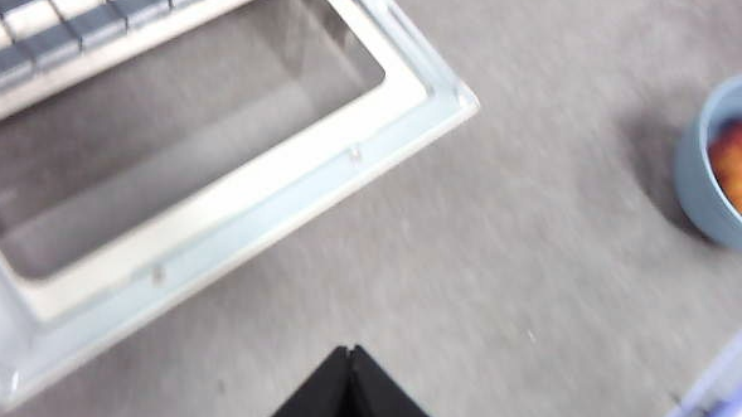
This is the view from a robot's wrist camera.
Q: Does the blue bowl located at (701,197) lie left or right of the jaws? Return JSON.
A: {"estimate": "right"}
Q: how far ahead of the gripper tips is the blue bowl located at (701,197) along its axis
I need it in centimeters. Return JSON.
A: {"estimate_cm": 24}
